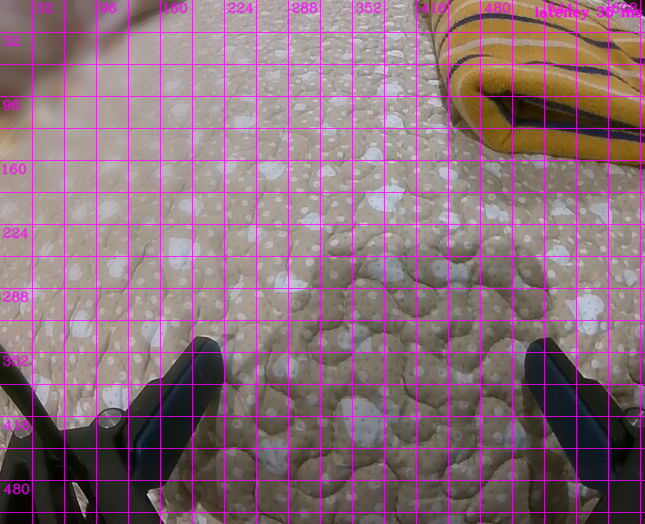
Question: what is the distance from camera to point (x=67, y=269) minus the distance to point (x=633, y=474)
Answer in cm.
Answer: by 10.8 cm

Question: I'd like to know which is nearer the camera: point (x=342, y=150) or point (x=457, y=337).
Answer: Point (x=457, y=337) sits closer.

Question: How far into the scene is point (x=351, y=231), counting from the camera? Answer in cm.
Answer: Point (x=351, y=231) sits about 15.3 cm away.

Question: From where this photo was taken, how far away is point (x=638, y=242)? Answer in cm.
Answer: 12.8 cm.

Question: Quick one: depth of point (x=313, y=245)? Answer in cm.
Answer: Roughly 14.9 cm.

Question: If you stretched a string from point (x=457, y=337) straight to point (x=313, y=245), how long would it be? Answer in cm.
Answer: I'd say 6.8 cm.

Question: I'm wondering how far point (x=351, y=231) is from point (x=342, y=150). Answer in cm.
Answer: The distance is about 5.3 cm.

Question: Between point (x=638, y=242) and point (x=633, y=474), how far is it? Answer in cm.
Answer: About 14.4 cm apart.

